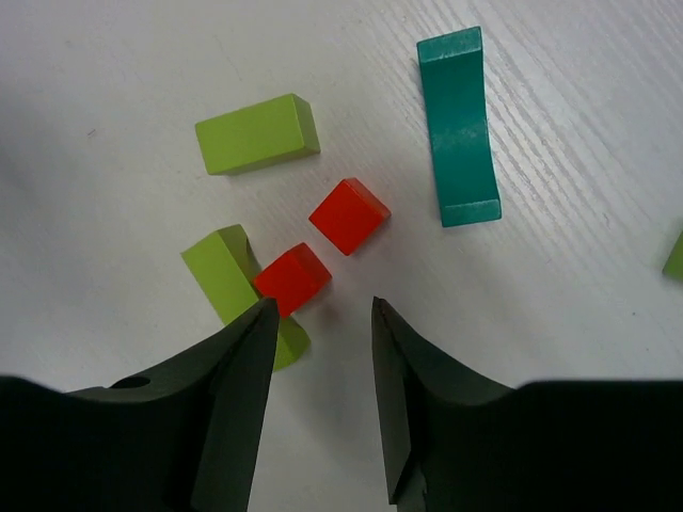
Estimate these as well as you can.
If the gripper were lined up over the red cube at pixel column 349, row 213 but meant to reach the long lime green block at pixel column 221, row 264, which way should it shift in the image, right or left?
left

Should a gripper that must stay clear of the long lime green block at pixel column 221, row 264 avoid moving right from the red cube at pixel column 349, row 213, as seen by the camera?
no

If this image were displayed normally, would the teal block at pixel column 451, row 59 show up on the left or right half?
right

